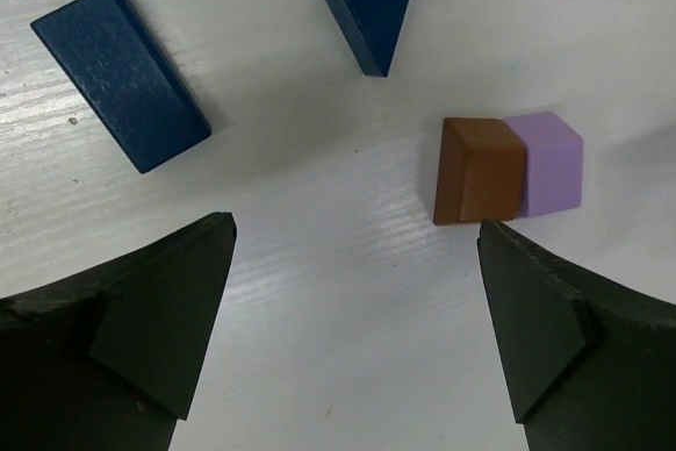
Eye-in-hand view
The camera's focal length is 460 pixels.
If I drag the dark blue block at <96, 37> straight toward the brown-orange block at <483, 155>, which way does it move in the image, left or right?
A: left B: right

B: right

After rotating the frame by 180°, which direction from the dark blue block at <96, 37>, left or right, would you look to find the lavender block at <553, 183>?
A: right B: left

B: left

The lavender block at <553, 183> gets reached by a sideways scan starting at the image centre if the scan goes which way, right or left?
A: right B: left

A: right

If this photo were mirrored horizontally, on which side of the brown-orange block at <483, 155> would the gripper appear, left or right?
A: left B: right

B: right

